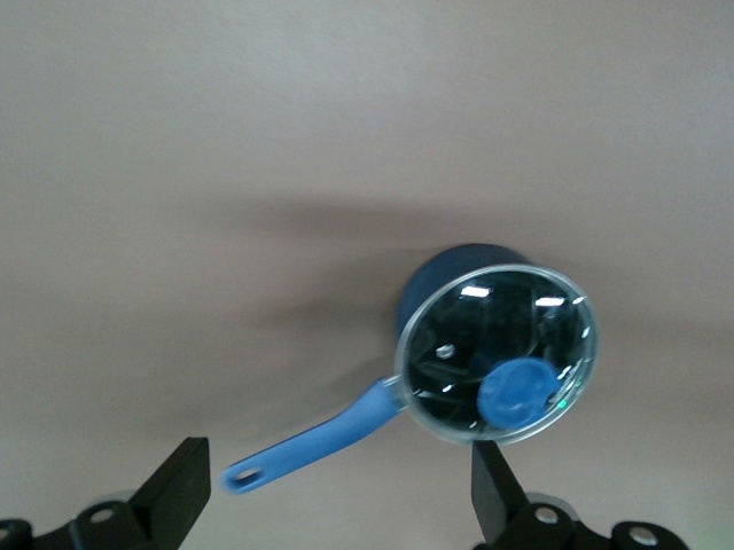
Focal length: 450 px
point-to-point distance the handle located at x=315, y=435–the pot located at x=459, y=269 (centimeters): 18.4
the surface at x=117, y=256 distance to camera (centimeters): 40.5
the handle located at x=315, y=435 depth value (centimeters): 37.5
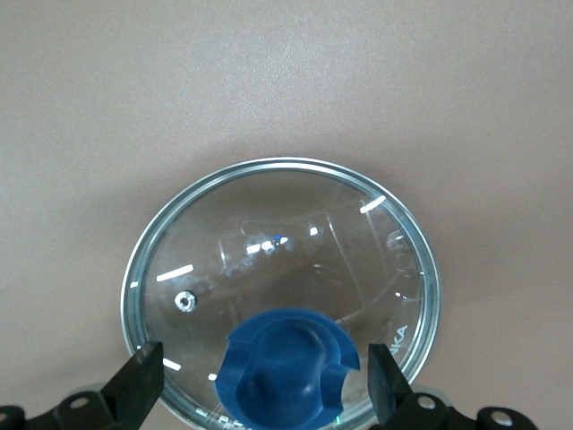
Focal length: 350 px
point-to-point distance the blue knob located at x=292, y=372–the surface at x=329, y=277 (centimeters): 6.0
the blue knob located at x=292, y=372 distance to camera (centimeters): 14.5
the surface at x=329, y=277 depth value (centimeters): 19.1
